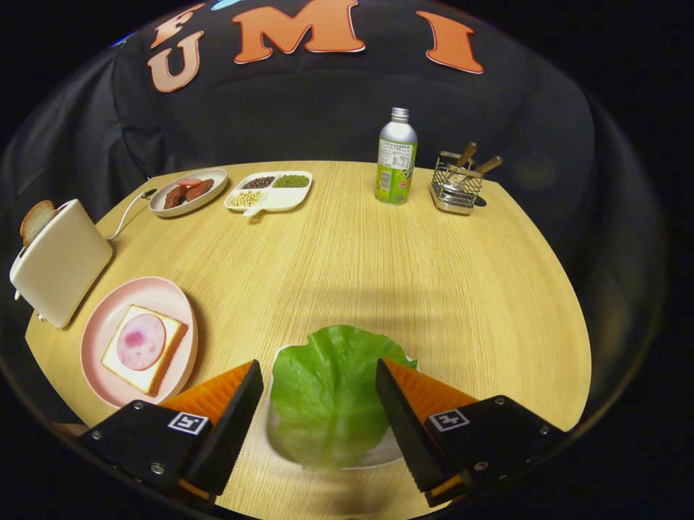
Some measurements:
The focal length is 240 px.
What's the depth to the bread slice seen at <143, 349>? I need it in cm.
It's roughly 16.5 centimeters from the lens.
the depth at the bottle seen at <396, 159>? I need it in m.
Estimated at 0.338 meters.
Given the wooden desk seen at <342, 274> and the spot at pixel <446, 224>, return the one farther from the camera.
The spot at pixel <446, 224> is further.
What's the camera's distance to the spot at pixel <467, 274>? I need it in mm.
Roughly 290 millimeters from the viewpoint.
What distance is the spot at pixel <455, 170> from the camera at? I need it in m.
0.333 meters or so.
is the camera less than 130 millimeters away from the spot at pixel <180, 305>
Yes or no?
No.
